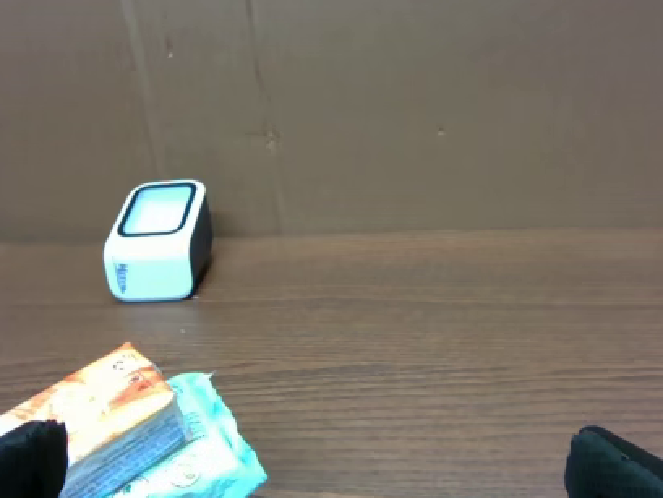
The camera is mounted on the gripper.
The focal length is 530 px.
Prompt: The surface at 386,124 is it farther from camera than the surface at 600,472? Reply YES or NO.
Response: YES

Prompt: I'm trying to tell which is farther from the camera, the surface at 628,377 or the surface at 404,294.
Response: the surface at 404,294

Prompt: Do you think the surface at 52,75 or the surface at 569,469 is closer to the camera?
Response: the surface at 569,469

Prompt: distance from camera to the surface at 394,70? In centimeters, please.
Response: 55.2 cm

